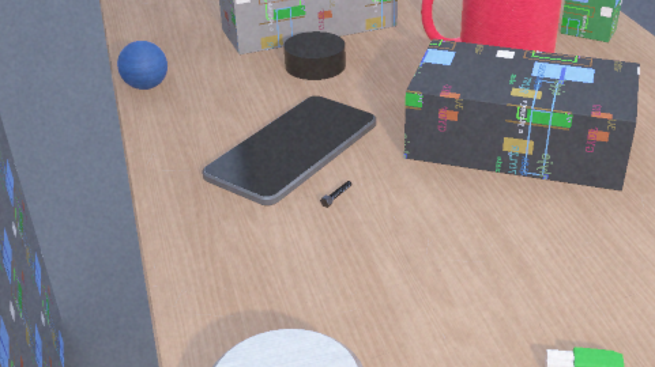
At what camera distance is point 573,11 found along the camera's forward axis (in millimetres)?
829

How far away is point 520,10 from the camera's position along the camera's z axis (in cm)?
71.1

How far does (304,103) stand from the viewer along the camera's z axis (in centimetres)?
72.8

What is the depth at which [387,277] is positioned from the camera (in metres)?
0.553

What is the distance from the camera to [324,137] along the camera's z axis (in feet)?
2.238

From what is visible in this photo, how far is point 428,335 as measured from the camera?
1.670 feet

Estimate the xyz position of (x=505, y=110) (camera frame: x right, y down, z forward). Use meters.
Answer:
(0.130, -0.053, 0.617)

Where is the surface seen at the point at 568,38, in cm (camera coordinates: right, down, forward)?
(24.0, -14.4, 83.9)

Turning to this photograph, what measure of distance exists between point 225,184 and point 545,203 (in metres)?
0.236

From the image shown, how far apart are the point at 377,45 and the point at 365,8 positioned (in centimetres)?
4.1

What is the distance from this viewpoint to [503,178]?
25.28 inches

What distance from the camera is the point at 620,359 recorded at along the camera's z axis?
469 millimetres

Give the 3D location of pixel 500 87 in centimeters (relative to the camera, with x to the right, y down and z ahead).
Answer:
(13.0, -7.2, 63.4)

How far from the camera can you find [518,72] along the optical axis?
0.653m
